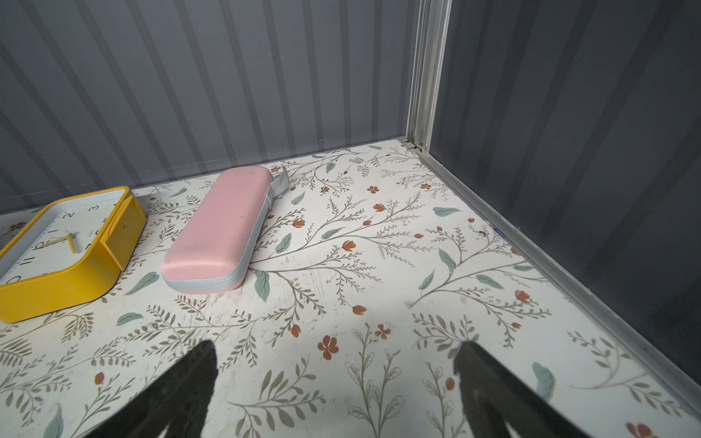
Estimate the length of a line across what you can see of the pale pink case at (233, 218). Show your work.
Physical span ~ 17.1 cm
Edges: (188, 293), (266, 167)
Span in pixels = sqrt((266 - 188)**2 + (293 - 167)**2) = 148 px
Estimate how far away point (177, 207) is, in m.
0.361
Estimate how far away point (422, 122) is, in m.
0.483
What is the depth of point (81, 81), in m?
0.335
